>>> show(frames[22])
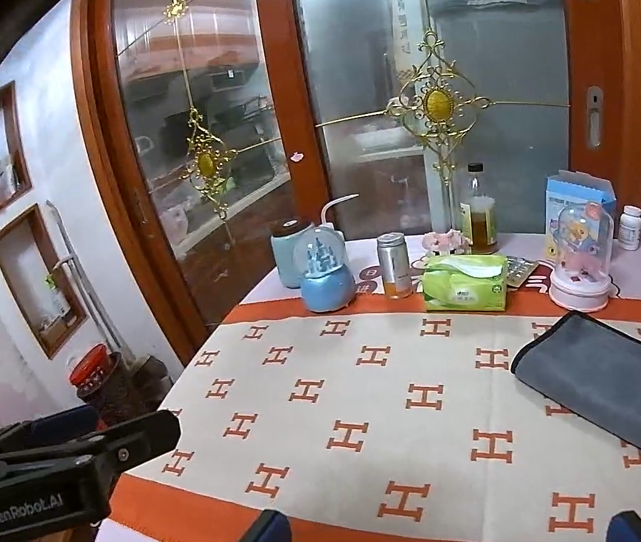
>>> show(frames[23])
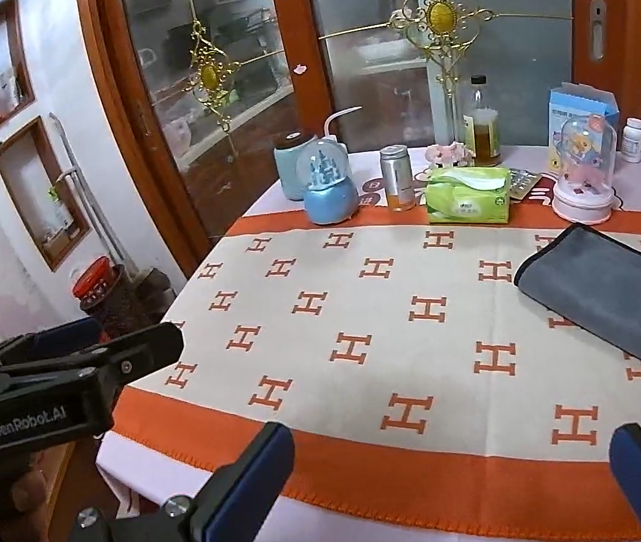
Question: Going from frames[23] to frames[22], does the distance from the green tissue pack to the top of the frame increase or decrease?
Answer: increase

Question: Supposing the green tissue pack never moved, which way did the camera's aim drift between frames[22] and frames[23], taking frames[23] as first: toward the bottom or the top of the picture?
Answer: the top

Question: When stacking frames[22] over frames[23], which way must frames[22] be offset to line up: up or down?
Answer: up

